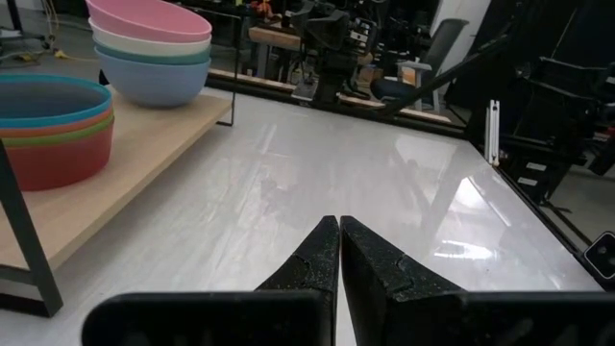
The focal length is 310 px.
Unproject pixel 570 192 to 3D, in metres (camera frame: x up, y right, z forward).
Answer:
(-0.132, 2.046, 2.422)

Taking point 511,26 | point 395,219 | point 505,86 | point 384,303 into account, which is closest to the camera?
point 384,303

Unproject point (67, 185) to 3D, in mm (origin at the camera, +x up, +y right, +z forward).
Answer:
(-9, -210, 267)

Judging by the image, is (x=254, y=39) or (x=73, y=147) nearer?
(x=73, y=147)

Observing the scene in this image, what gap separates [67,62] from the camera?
286.6 centimetres

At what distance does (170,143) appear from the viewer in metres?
0.369

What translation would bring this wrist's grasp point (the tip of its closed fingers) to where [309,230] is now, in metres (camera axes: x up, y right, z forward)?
(-0.042, -0.011, 0.243)

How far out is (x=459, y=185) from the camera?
1.725ft

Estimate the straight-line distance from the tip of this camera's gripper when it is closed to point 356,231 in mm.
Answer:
19

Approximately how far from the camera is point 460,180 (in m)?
0.546

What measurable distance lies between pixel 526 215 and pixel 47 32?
4.642 meters

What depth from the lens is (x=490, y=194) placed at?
518 millimetres

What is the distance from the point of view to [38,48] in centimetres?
301.5

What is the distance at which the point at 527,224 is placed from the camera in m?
0.454

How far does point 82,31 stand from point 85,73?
1.902 meters

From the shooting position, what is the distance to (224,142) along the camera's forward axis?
0.503 meters

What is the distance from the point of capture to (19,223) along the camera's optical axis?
0.176 m

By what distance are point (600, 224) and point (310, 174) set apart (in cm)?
252.9

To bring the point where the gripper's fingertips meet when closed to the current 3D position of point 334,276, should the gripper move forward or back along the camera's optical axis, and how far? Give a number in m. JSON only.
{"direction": "back", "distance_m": 0.044}

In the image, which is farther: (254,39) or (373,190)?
(254,39)

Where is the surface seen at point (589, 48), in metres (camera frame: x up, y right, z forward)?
(0.633, 1.385, 1.531)

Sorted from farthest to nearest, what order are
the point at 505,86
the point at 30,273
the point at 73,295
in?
the point at 505,86, the point at 73,295, the point at 30,273

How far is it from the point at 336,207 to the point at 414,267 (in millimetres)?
336

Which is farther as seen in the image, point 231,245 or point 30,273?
point 231,245

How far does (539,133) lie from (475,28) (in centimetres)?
363.7

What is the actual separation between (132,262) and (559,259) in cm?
48.8

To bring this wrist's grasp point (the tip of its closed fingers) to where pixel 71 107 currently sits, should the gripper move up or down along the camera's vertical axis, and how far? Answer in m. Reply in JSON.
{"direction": "up", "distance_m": 0.084}
